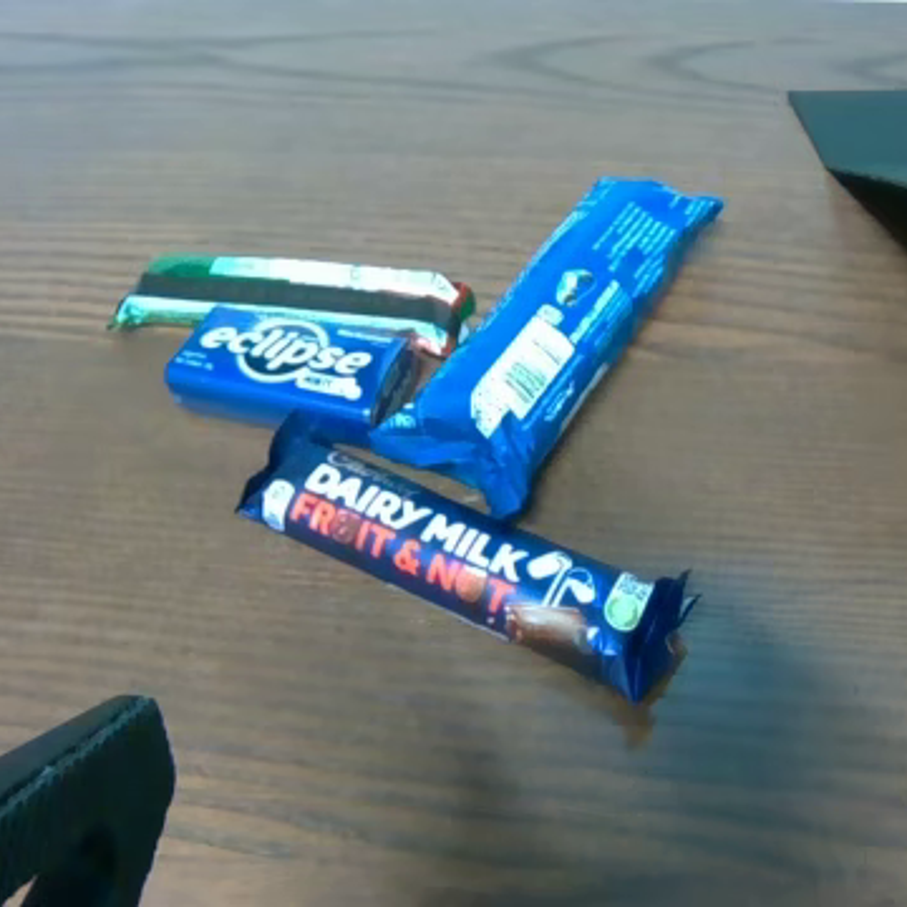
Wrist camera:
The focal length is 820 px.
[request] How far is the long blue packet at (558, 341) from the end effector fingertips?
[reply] 180 millimeters.
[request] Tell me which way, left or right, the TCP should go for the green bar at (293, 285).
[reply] Left.
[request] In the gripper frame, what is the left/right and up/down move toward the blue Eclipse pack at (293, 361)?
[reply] Left 83 millimeters, then down 22 millimeters.
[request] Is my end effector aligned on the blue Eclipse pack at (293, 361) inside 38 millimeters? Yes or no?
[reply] No.
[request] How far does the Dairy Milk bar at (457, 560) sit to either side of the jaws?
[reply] Left 23 millimeters.
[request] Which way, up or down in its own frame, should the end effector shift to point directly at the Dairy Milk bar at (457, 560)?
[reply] Down.
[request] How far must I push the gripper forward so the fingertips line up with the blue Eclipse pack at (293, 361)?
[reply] 195 millimeters.
